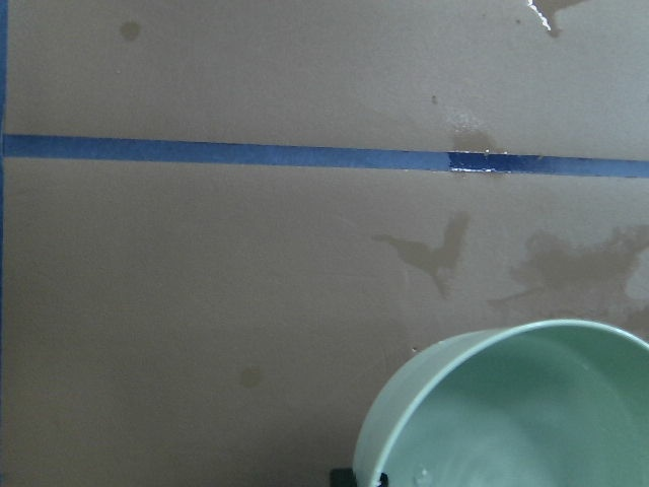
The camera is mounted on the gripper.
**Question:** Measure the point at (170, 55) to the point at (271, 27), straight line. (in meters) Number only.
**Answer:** 0.050

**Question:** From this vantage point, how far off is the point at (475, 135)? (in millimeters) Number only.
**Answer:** 250

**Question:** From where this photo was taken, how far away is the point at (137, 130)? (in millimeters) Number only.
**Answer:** 212

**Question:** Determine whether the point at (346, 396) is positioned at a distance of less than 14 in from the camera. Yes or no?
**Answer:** Yes.

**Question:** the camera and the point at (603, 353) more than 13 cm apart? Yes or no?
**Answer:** Yes.

